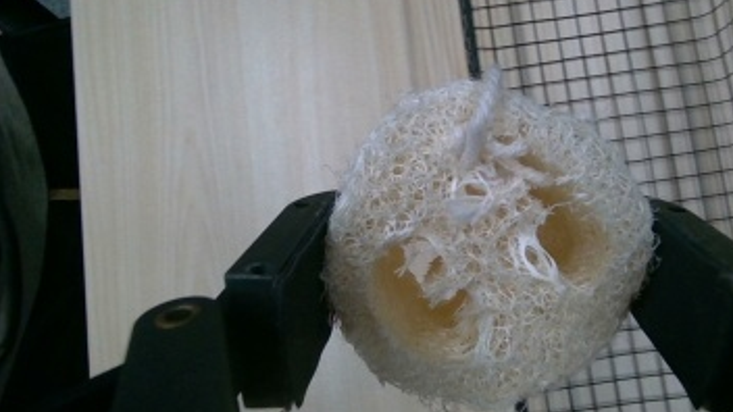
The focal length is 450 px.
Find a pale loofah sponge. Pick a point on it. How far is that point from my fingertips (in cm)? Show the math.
Where the fingertips would meet: pixel (472, 213), depth ≈ 11.2 cm
Pale loofah sponge: pixel (490, 236), depth ≈ 6.9 cm
Forward = object depth - fingertip depth = 6.9 - 11.2 = -4.3 cm
Right of the fingertips ≈ -0.1 cm
Down from the fingertips ≈ 0.1 cm
Total distance = sqrt(forward^2 + right^2 + down^2) = sqrt((-4.3)^2 + (-0.1)^2 + 0.1^2) = 4.3 cm
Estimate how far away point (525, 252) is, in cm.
7.1
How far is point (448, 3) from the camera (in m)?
0.27
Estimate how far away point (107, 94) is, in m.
0.28
